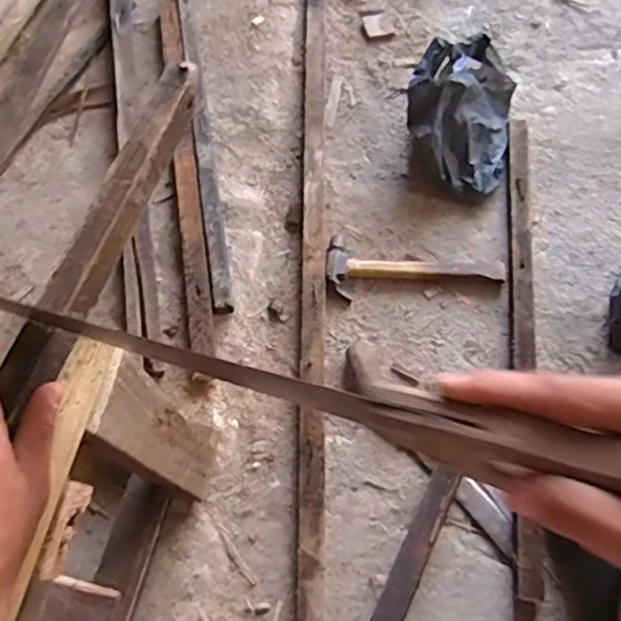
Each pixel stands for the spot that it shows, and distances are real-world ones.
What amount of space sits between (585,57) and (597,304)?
0.449 m

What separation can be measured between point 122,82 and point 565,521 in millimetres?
897

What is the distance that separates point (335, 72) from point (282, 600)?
2.550 feet

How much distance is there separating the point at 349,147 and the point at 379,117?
0.074m

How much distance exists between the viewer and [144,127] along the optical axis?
0.403m

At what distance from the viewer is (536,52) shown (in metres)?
1.020

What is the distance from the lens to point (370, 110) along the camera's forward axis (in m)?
0.982

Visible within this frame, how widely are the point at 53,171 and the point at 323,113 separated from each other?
414mm

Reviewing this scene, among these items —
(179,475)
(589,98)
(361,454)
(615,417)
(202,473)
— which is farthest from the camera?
(589,98)

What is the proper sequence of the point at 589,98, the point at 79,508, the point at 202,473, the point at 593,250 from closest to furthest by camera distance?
the point at 79,508 < the point at 202,473 < the point at 593,250 < the point at 589,98

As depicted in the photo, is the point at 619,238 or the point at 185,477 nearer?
the point at 185,477

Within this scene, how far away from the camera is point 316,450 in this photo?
760 millimetres

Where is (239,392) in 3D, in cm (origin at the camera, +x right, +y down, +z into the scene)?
(-9.1, 10.4, 79.7)

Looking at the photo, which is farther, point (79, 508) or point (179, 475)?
point (179, 475)

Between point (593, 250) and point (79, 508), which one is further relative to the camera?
point (593, 250)

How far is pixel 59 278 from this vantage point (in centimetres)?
36.3

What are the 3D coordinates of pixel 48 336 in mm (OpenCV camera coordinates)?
(-148, 14, 353)

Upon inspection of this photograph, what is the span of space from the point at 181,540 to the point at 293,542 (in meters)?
0.130

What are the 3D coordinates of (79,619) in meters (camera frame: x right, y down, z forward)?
(-0.210, 0.280, 0.573)

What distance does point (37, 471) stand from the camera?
32.9cm

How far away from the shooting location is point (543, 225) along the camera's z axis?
0.898 metres

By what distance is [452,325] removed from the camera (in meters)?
0.843

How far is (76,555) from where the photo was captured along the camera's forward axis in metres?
0.701
